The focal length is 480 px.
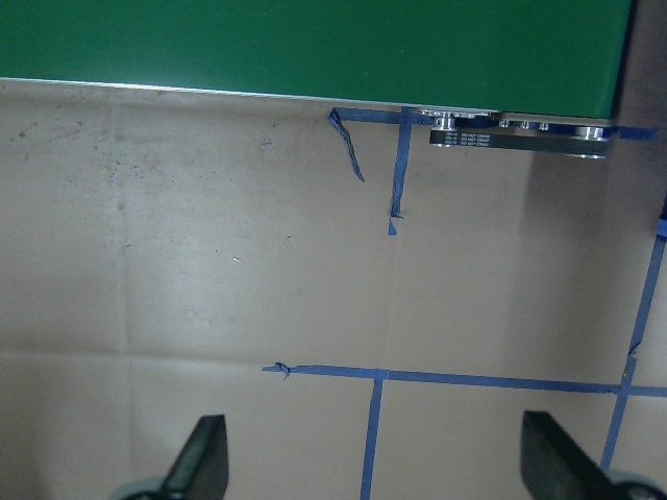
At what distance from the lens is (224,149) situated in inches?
16.45

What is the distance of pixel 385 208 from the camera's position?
1.404 feet

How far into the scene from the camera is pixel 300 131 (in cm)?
41.3

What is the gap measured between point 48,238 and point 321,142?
0.263m

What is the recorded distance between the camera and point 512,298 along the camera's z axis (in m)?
0.447

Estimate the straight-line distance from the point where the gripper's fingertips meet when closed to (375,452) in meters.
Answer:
0.363

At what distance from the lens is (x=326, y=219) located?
1.416 feet

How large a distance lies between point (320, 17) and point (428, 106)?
0.095 m

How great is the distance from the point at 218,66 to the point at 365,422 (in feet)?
1.150

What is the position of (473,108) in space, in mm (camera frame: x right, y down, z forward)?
(95, -98, 336)

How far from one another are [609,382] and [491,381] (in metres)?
0.114

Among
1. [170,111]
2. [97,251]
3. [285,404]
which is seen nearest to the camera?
[170,111]

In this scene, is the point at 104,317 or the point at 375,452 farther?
the point at 375,452

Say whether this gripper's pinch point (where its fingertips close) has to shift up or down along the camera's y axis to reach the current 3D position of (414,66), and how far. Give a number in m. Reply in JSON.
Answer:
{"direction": "up", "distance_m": 0.184}

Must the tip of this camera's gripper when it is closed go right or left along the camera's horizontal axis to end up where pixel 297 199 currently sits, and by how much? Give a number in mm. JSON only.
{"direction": "left", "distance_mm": 45}

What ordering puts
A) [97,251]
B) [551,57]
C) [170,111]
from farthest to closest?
[97,251]
[170,111]
[551,57]

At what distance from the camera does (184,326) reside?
46.0 cm

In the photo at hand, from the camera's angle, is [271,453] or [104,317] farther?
[271,453]

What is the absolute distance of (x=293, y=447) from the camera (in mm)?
490

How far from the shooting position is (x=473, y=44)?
32.8 centimetres

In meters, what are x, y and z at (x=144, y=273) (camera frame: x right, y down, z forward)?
(-0.176, 0.022, 0.447)

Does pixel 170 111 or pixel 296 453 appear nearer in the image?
pixel 170 111

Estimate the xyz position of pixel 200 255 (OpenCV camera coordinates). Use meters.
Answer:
(-0.123, 0.005, 0.442)

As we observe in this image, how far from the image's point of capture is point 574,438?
1.583 feet

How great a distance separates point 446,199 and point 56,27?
1.057ft

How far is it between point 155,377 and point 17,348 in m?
0.137

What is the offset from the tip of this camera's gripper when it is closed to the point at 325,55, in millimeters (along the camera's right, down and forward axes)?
(-19, -191, 172)
